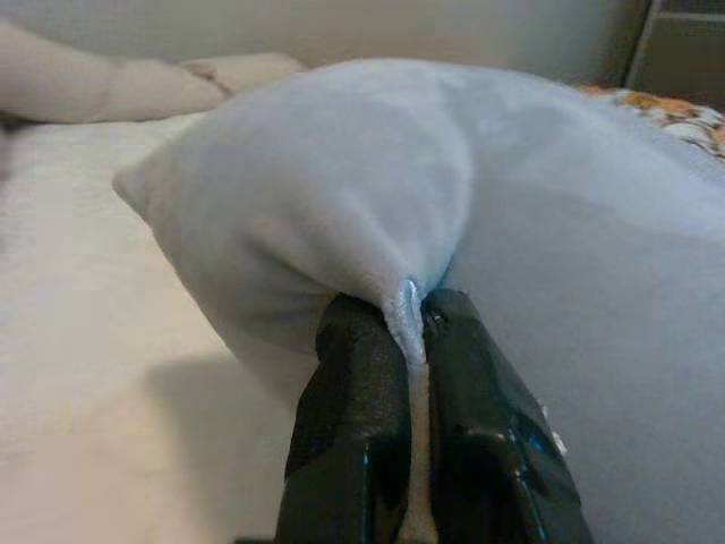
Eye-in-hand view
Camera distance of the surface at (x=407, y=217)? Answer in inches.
3.8
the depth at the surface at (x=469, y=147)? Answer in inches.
5.3
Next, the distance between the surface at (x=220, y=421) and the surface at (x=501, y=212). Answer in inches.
11.6
